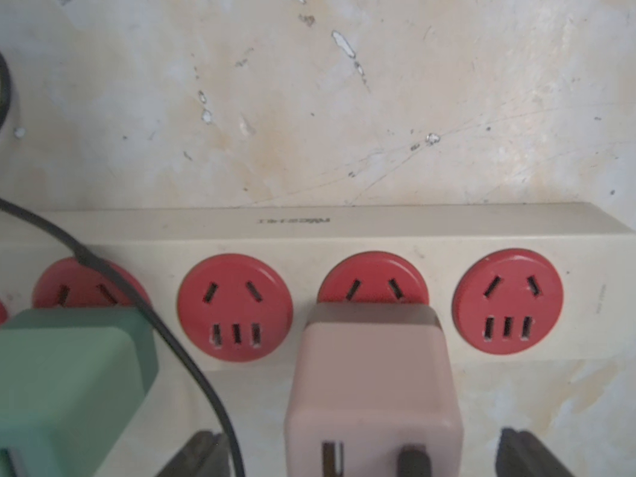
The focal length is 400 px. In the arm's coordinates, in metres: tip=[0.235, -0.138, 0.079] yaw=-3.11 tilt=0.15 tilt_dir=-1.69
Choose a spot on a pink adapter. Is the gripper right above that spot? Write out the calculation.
Pink adapter: pixel (371, 398)
Spot straight below the gripper: (350, 440)
Error right in the image ≈ 0.005 m
Error up in the image ≈ 0.012 m
Image right, in the arm's axes = (cos(yaw), sin(yaw)) = (cos(-3.11), sin(-3.11)) = (-1.000, -0.032)
Image up, in the arm's axes = (-sin(yaw), cos(yaw)) = (0.032, -1.000)
Move = error right × image right + error up × image up = 0.005 × (-1.000, -0.032) + 0.012 × (0.032, -1.000) = (-0.005, -0.012) m
New position = tip + move = (0.235, -0.138) + (-0.005, -0.012) = (0.230, -0.150) m
Length of the move = √((-0.005)² + (-0.012)²) = 0.013 m
Lined up (within 0.02 m)? 0.013 < 0.02, so yes
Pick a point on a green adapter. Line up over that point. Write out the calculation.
Green adapter: pixel (17, 421)
Spot straight below the gripper: (350, 440)
Error right in the image ≈ -0.068 m
Error up in the image ≈ 0.015 m
Image right, in the arm's axes = (cos(yaw), sin(yaw)) = (cos(-3.11), sin(-3.11)) = (-1.000, -0.032)
Image up, in the arm's axes = (-sin(yaw), cos(yaw)) = (0.032, -1.000)
Move = error right × image right + error up × image up = -0.068 × (-1.000, -0.032) + 0.015 × (0.032, -1.000) = (0.068, -0.013) m
New position = tip + move = (0.235, -0.138) + (0.068, -0.013) = (0.303, -0.151) m
Length of the move = √(0.068² + (-0.013)²) = 0.069 m
Lined up before the move (within 0.02 m)? 0.069 ≥ 0.02, so no
